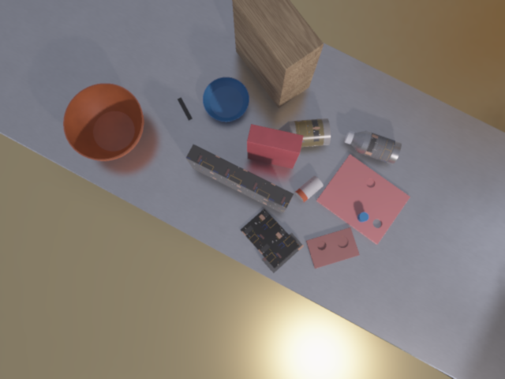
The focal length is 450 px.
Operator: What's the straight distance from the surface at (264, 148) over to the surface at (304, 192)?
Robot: approx. 162 millimetres
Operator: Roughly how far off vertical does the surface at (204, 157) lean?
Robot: approx. 90 deg
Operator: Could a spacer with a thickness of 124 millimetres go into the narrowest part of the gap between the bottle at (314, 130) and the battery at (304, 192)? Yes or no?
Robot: no
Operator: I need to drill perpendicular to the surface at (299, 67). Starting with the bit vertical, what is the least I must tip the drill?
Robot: approx. 90 deg
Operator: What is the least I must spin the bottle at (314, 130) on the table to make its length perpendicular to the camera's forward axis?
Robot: approx. 5 deg
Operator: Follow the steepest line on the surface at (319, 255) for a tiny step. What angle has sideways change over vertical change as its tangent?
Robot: approx. 90 deg
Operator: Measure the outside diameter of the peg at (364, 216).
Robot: approx. 22 millimetres
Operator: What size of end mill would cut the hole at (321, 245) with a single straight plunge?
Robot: approx. 22 millimetres
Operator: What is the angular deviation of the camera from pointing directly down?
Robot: approx. 9 deg
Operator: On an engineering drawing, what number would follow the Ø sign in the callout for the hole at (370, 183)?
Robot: approx. 22 millimetres
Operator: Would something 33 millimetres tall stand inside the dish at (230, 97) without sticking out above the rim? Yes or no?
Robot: no
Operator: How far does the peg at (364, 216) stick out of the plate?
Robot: approx. 24 millimetres
